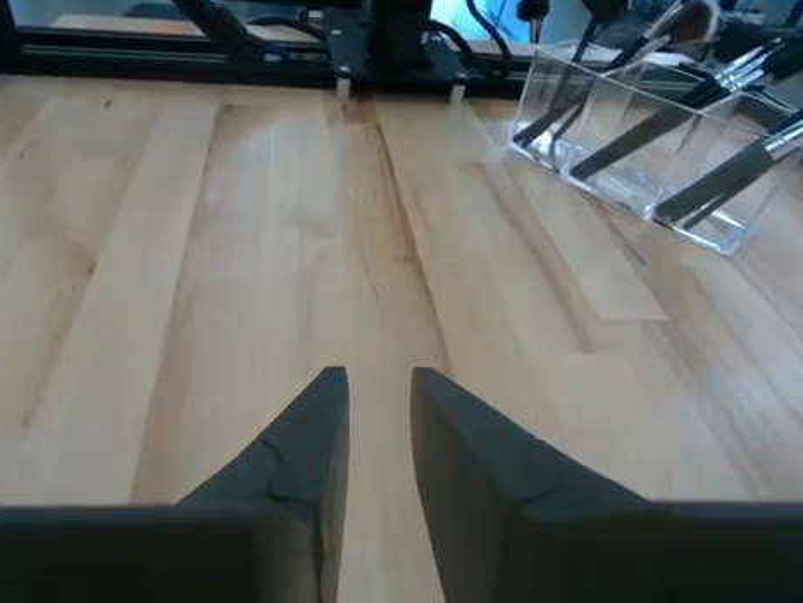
I want to know the distance between the gripper fingertips and the makeup brush at (750, 164). Roughly is fine. -> 0.33 meters.
